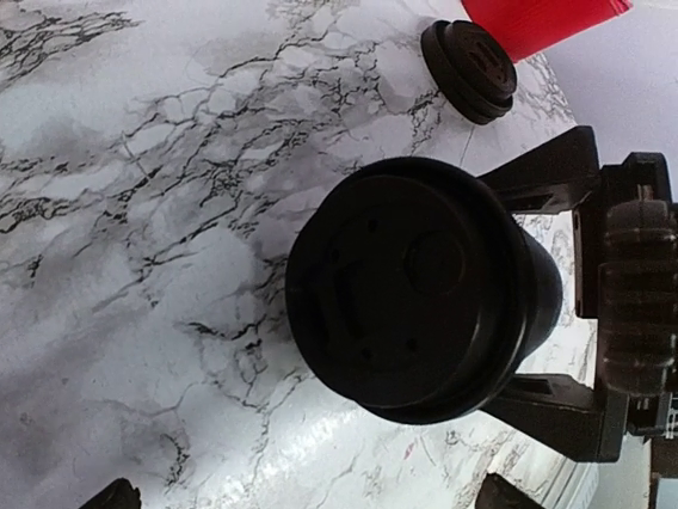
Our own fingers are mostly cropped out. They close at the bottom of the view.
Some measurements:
The distance from the fingertips to the loose lid at x=470, y=69 is eleven inches.
In the wrist camera frame, the gripper points at the takeout coffee at x=421, y=305 by going up.
The estimated depth of the takeout coffee at x=421, y=305 from the camera is four inches.
